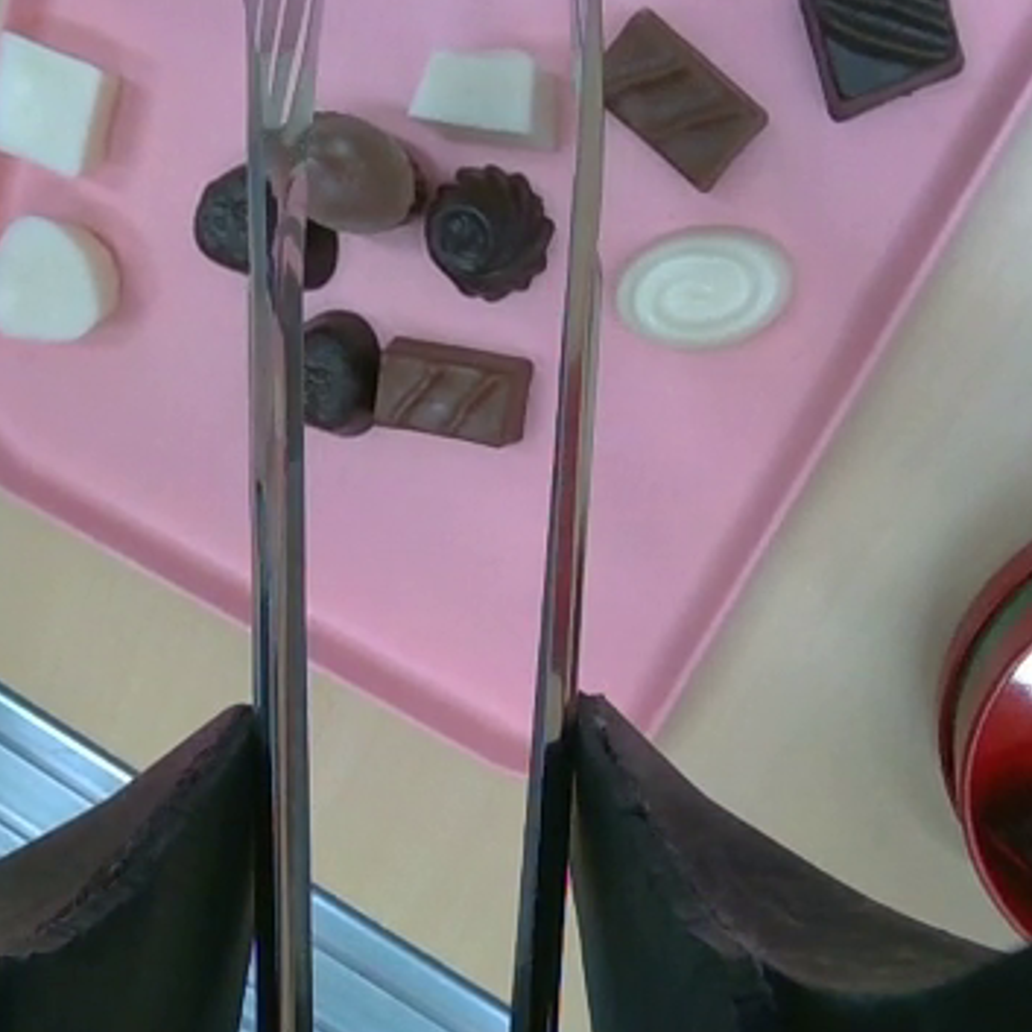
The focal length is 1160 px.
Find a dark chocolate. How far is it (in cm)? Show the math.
Position in the image: (489, 229)
Edges: (448, 184), (534, 280)
Size in pixels = √((534 - 448)² + (280 - 184)²) = 129 px
Real size ≈ 2.9 cm
Depth = focal length · real size / size in pixels = 1160 · 2.9 / 129 = 26.1 cm
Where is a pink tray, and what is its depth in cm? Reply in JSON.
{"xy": [118, 428], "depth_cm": 31.4}
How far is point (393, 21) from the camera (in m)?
0.258
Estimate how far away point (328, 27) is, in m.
0.263
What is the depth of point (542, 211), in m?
0.261
